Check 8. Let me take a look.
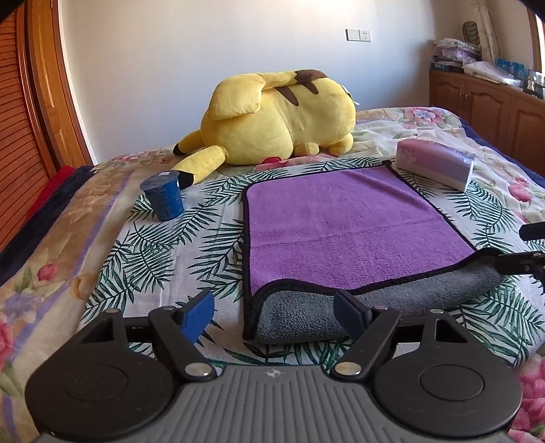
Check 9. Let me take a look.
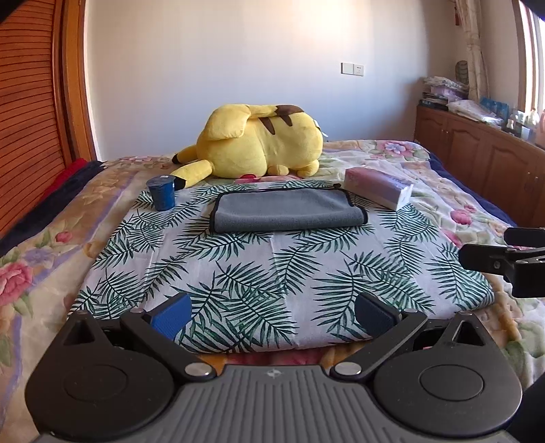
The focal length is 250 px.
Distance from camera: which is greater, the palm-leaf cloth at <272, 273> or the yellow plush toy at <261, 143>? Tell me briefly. Probably the yellow plush toy.
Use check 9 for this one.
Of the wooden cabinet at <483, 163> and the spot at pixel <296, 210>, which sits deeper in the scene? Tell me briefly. The wooden cabinet at <483, 163> is more distant.
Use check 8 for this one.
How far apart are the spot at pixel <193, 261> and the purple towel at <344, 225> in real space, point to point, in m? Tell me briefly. Somewhere around 0.195 meters.
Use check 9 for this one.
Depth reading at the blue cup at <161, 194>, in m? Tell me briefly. Around 0.497 meters.
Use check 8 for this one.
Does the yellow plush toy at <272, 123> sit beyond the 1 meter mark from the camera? Nope.
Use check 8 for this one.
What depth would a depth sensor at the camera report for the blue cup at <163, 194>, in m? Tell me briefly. Approximately 0.356 meters.
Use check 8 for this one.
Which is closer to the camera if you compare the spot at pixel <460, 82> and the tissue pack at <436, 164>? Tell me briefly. Going with the tissue pack at <436, 164>.
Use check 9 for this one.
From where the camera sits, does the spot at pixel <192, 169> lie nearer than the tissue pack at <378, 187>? Nope.
